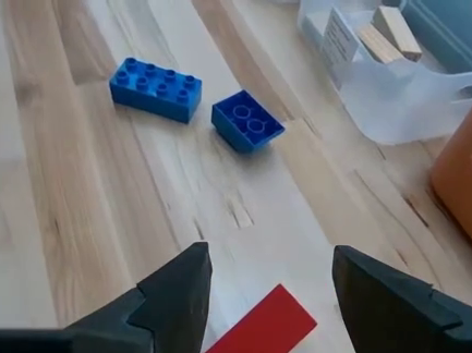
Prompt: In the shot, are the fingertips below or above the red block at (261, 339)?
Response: above

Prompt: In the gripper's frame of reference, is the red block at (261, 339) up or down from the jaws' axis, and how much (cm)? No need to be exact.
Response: down 8

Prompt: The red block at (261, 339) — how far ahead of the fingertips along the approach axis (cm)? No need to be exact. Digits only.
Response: 6

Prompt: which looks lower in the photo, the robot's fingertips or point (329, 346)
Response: point (329, 346)

